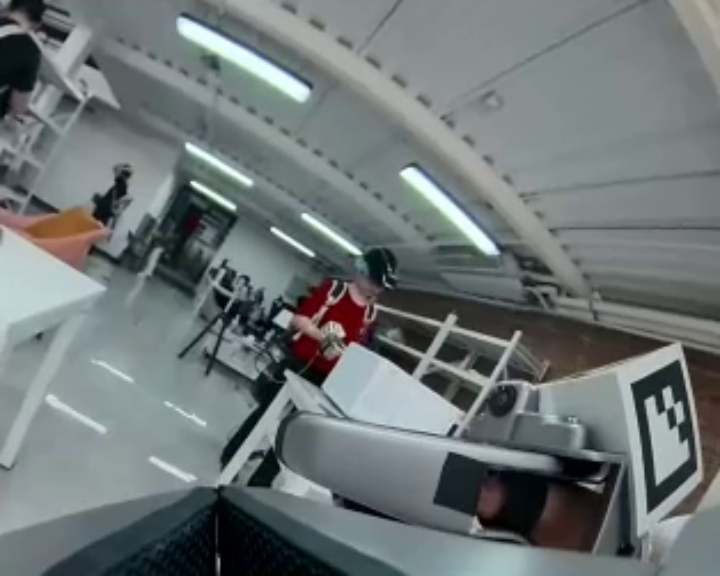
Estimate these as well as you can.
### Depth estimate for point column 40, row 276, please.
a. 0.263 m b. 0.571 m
b

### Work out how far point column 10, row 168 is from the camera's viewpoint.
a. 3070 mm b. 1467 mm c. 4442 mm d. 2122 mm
d

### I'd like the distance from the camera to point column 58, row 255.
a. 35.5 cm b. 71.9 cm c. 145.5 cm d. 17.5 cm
c

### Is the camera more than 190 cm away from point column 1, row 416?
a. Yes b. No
b

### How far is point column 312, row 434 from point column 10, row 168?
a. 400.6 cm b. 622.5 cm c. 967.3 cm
a

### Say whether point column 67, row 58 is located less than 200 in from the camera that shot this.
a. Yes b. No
a

